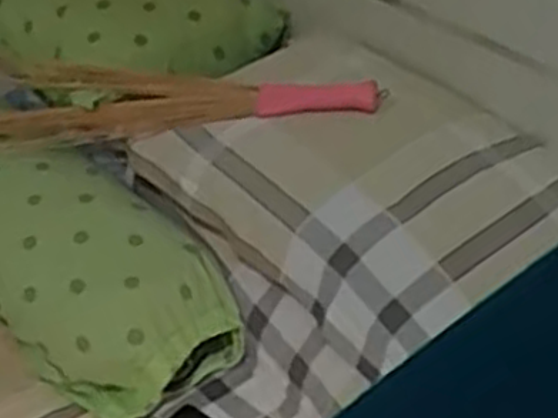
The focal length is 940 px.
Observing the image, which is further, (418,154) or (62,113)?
(62,113)

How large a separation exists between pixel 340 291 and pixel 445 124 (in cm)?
25.4

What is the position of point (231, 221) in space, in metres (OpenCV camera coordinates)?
(-0.062, 0.016, 1.214)

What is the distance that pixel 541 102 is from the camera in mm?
1662

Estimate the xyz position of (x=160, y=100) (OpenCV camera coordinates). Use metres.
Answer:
(-0.166, -0.152, 1.295)

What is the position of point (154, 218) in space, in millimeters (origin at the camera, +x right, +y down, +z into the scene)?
(-169, 13, 1269)

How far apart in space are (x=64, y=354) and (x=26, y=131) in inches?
14.37

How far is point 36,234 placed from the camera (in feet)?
4.019

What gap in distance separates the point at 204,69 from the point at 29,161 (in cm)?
30.5

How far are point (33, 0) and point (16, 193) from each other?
0.357 m

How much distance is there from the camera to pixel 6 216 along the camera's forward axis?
126.4 centimetres

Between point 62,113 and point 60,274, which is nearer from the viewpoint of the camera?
point 60,274

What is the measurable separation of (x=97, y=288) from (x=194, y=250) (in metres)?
0.144

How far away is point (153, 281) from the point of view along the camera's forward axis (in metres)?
1.165

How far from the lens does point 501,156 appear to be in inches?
46.47

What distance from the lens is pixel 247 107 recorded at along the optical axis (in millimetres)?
1276

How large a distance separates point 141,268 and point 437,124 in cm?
41.0

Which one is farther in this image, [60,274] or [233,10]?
[233,10]

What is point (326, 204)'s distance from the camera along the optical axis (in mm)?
1122

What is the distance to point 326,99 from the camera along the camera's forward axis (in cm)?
123.1

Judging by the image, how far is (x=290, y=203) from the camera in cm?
116.9
